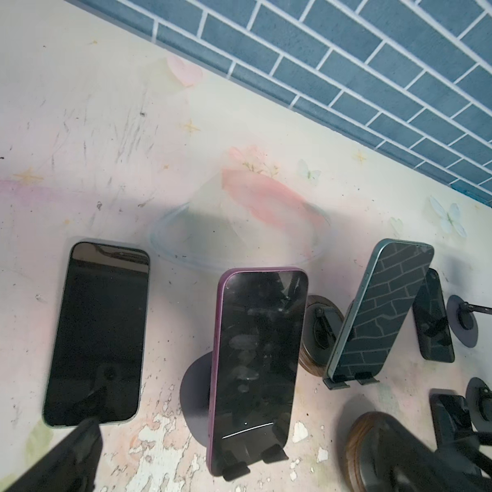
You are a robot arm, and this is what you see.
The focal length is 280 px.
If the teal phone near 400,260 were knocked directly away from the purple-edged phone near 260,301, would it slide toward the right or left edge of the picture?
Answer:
right
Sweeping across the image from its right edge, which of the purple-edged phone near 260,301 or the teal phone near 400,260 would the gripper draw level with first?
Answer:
the teal phone
